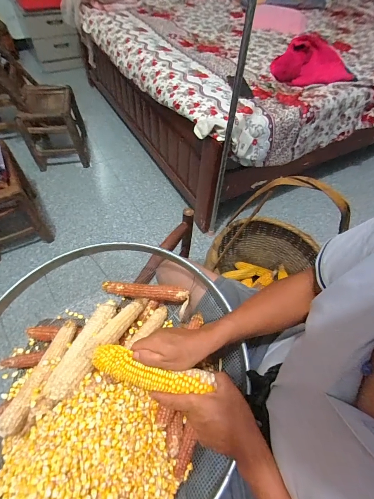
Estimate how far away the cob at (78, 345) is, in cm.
50.3
